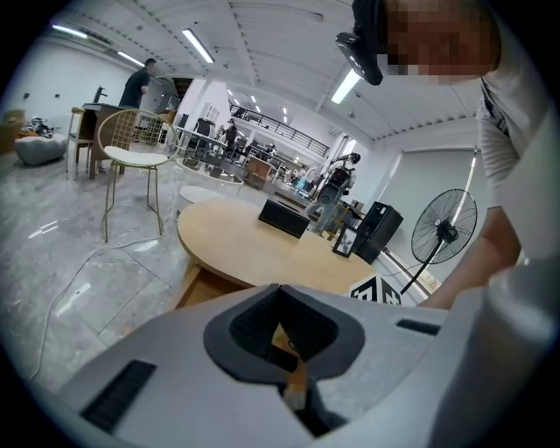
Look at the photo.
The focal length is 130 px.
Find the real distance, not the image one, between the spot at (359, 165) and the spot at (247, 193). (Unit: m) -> I'd say 3.577 m.
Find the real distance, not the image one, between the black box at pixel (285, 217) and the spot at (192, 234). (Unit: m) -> I'd say 0.362 m.
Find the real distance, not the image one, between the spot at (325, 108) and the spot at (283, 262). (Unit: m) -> I'd say 4.222 m.
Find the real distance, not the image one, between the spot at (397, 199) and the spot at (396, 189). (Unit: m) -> I'd say 0.285 m.
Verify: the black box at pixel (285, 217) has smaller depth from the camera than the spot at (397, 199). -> Yes
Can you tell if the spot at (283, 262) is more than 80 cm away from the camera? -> No
